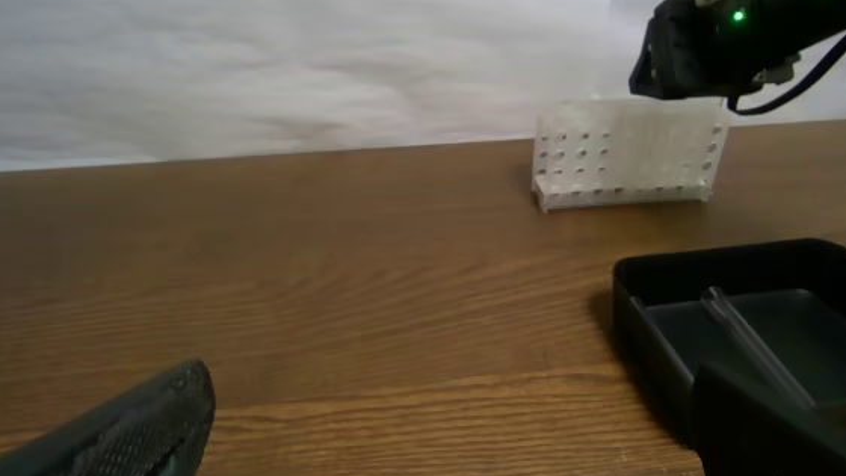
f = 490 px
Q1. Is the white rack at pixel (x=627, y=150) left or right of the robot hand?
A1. right

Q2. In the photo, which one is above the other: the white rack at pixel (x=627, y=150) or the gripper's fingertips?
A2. the white rack at pixel (x=627, y=150)

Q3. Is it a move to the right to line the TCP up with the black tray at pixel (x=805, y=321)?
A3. yes

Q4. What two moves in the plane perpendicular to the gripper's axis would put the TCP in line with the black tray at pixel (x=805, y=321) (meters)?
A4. right by 0.244; down by 0.152

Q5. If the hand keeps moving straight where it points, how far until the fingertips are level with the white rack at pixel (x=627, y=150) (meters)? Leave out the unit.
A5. 0.392

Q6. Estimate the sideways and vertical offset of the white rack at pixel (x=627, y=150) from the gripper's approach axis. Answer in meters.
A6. right by 0.150; down by 0.086

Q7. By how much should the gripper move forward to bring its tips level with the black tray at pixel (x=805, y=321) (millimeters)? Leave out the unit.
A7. 223

